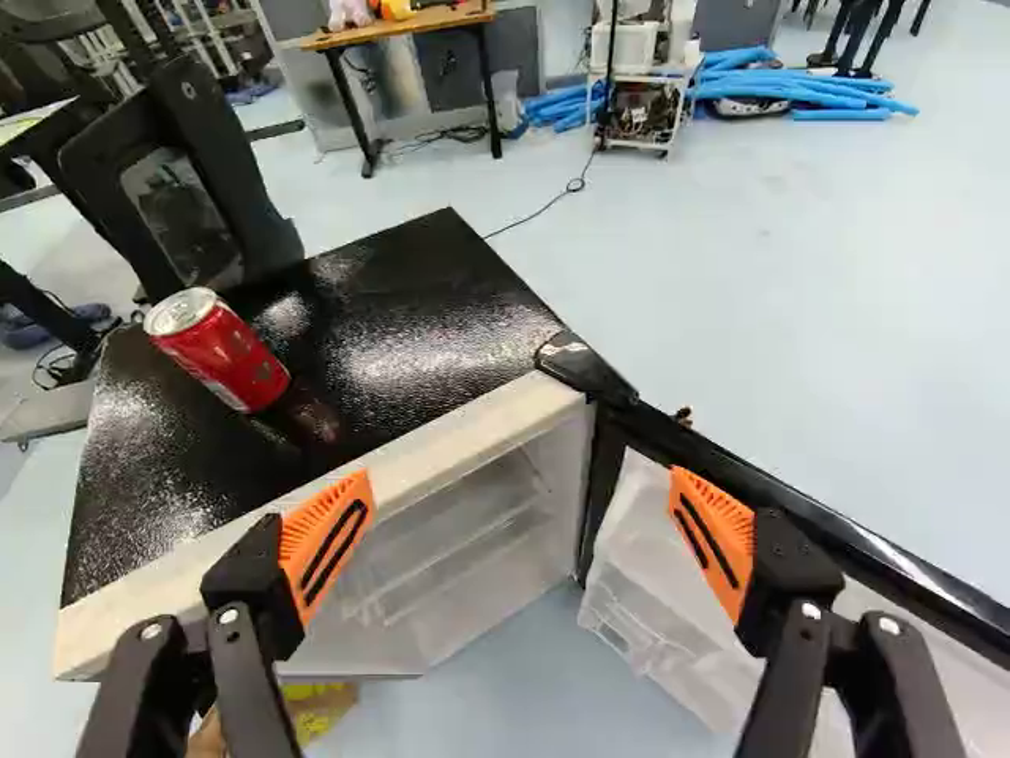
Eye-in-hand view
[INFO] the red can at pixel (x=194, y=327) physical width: 57 mm
